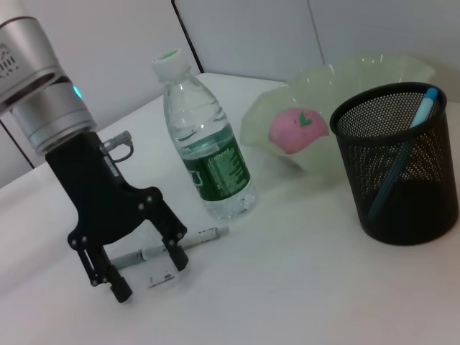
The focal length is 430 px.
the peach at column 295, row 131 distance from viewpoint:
473 millimetres
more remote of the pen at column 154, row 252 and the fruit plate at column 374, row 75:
The fruit plate
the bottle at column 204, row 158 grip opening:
58 millimetres
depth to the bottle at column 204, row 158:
422 millimetres
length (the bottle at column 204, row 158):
179 millimetres
